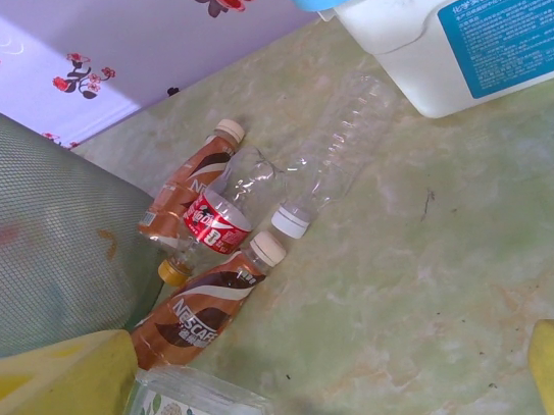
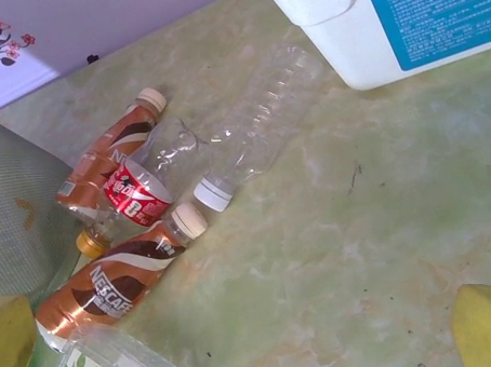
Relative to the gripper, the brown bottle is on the left.
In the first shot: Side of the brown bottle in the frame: left.
